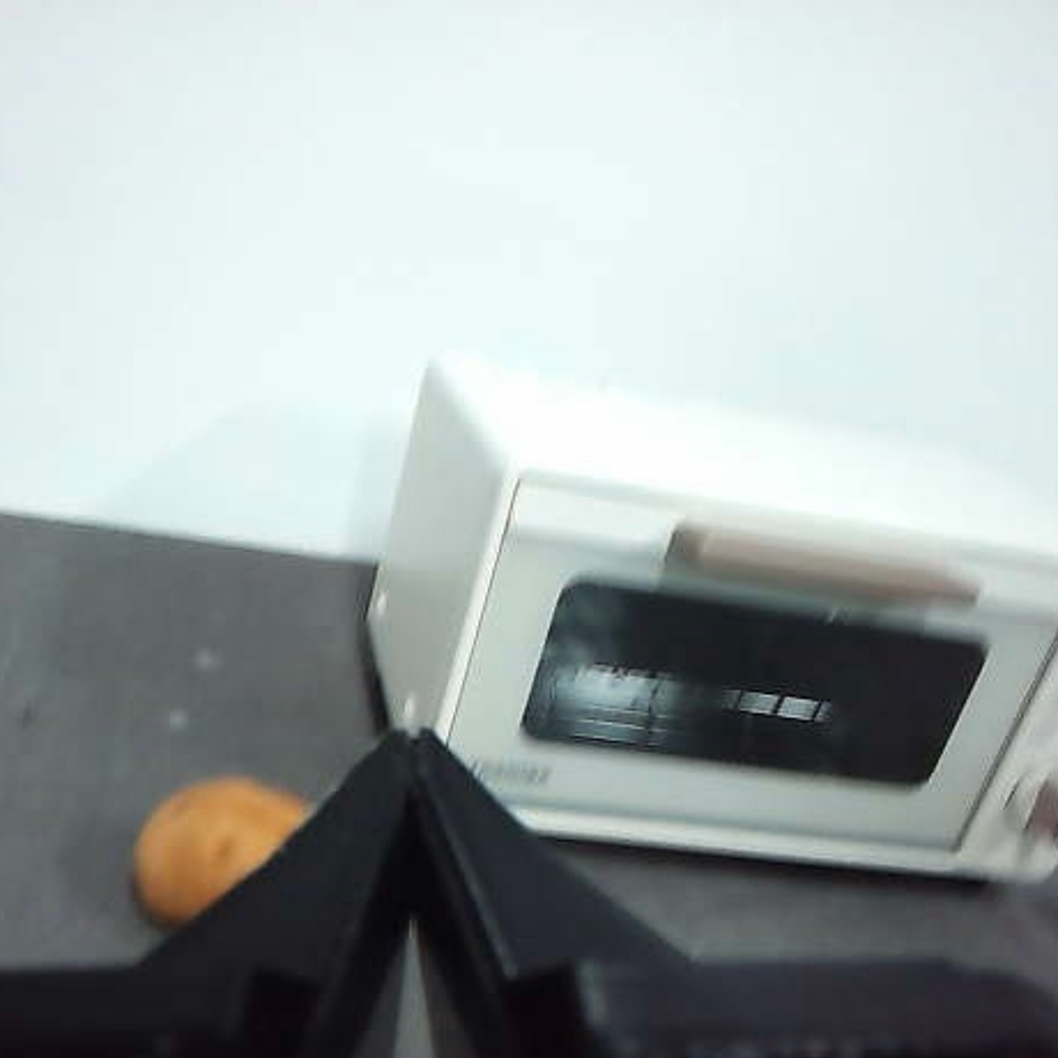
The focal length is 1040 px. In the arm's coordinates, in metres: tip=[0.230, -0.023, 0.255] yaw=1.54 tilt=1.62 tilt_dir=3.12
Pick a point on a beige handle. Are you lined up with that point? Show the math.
Beige handle: pixel (730, 553)
Spot straight below the gripper: below the picture
Gap right in the picture ≈ 0.146 m
Gap up in the picture ≈ 0.313 m
Picture right, in the arm's axes = (cos(yaw), sin(yaw)) = (cos(1.54), sin(1.54)) = (0.031, 1.000)
Picture up, in the arm's axes = (-sin(yaw), cos(yaw)) = (-1.000, 0.031)
Move = gap right * picture right + gap up * picture up = 0.146 * (0.031, 1.000) + 0.313 * (-1.000, 0.031) = (-0.308, 0.156) m
New position = tip + move = (0.230, -0.023) + (-0.308, 0.156) = (-0.078, 0.133) m
Length of the move = sqrt((-0.308)^2 + 0.156^2) = 0.345 m
Lined up (within 0.02 m)? 0.345 >= 0.02, so no
